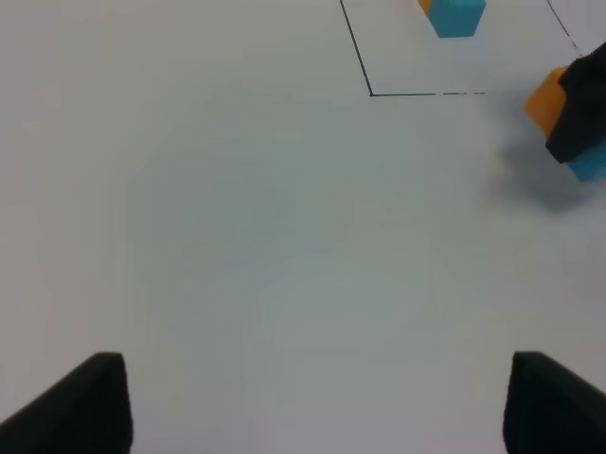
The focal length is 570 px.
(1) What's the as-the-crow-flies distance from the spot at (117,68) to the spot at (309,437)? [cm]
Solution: 34.0cm
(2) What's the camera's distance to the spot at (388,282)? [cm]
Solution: 39.3cm
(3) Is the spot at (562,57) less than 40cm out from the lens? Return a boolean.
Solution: False
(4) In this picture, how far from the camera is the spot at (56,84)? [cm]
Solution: 46.3cm
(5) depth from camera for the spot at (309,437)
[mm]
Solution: 322mm
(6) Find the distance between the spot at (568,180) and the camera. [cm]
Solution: 48.0cm
